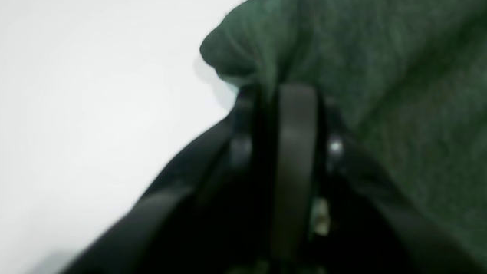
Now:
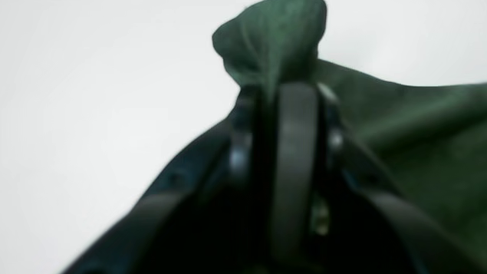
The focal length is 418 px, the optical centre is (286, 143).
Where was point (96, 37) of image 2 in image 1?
out of view
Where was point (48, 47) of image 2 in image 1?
out of view
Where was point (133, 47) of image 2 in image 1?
out of view
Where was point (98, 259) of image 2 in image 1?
on the gripper
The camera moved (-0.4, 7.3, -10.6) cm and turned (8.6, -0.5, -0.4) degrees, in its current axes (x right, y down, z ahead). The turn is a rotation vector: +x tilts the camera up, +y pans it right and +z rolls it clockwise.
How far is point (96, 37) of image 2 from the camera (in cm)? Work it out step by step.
In image 1: out of view, so can't triangulate
Depth by eye ≈ 22.7 cm
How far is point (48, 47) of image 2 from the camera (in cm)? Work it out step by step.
In image 1: out of view, so can't triangulate
Depth by eye ≈ 22.5 cm
